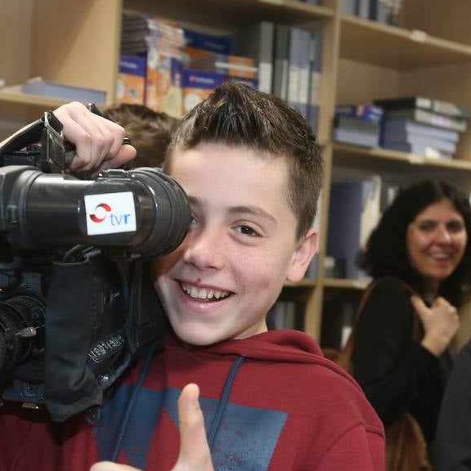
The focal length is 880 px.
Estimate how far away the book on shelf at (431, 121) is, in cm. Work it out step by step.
Edge pixels: (386, 112), (466, 126)
True size ≈ 32.8 cm
Size in the image = √((466 - 386)² + (126 - 112)²) = 81 px
Depth = focal length × true size / size in the image = 880 × 32.8 / 81 = 356.3 cm
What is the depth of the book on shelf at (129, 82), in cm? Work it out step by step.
Edge pixels: (133, 55), (130, 103)
True size ≈ 15.1 cm
Size in the image = √((133 - 130)² + (103 - 55)²) = 48 px
Depth = focal length × true size / size in the image = 880 × 15.1 / 48 = 276.8 cm
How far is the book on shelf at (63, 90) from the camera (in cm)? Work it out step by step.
Edge pixels: (21, 84), (106, 99)
True size ≈ 25.3 cm
Size in the image = √((106 - 21)² + (99 - 84)²) = 86 px
Depth = focal length × true size / size in the image = 880 × 25.3 / 86 = 258.9 cm
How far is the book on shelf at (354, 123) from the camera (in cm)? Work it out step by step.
Edge pixels: (332, 125), (381, 125)
True size ≈ 18.6 cm
Size in the image = 381 - 332 = 49 px
Depth = focal length × true size / size in the image = 880 × 18.6 / 49 = 334.0 cm
